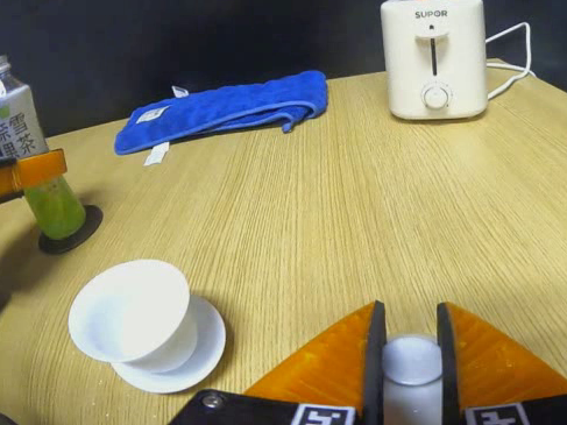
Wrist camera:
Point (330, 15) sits 22.1 in from the camera.
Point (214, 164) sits 17.8 in from the camera.
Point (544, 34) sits 20.3 in from the camera.
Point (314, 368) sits 4.4 in from the camera.
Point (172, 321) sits 6.9 in from the camera.
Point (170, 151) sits 20.8 in from the camera.
